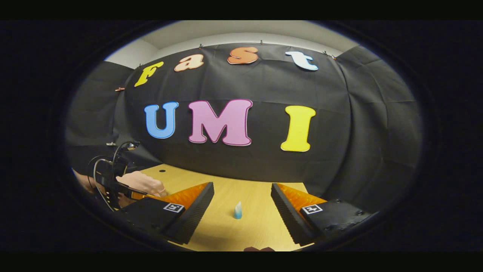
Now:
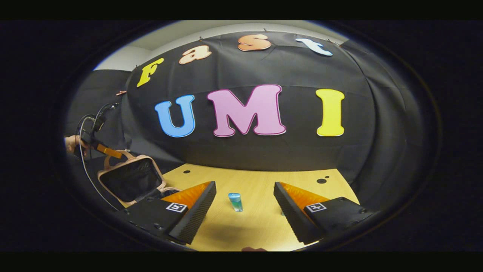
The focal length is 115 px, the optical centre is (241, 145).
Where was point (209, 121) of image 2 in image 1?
[186, 127]
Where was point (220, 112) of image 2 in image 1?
[196, 120]
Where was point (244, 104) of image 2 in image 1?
[217, 116]
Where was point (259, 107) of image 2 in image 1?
[229, 120]
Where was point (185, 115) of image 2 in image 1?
[168, 119]
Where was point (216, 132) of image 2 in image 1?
[190, 138]
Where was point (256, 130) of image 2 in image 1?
[224, 139]
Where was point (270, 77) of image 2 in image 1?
[246, 92]
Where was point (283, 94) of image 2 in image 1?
[253, 109]
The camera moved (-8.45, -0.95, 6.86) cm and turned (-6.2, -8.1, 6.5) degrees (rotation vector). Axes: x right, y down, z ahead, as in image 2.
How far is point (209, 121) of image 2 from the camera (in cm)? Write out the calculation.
Match in image 1: (186, 127)
Lens distortion: too large to triangulate
Depth by eye ≈ 59.8 cm
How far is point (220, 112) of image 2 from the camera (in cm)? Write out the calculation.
Match in image 1: (196, 120)
Lens distortion: too large to triangulate
Depth by eye ≈ 56.0 cm
